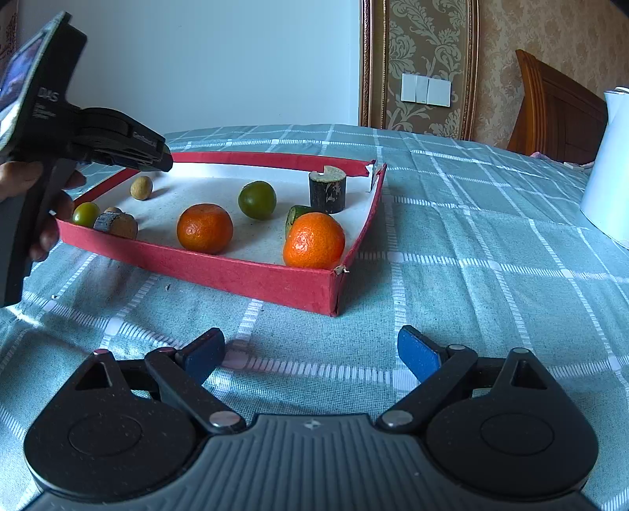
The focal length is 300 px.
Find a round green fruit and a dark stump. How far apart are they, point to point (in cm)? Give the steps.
Round green fruit: pixel (258, 200), depth ≈ 24.9 cm
Dark stump: pixel (327, 191), depth ≈ 25.7 cm
Gap in the image plane ≈ 6.2 cm
Depth gap = 25.7 − 24.9 = 0.8 cm
Straight-line distance = √(gap in the image plane² + depth gap²) = √(6.2² + 0.8²) = 6.3 cm
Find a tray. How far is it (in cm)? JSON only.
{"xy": [236, 275], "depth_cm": 17.2}
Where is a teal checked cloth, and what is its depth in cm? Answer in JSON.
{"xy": [472, 256], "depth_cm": 22.2}
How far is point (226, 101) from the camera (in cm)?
78.0
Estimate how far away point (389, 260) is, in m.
0.217
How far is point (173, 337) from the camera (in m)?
0.160
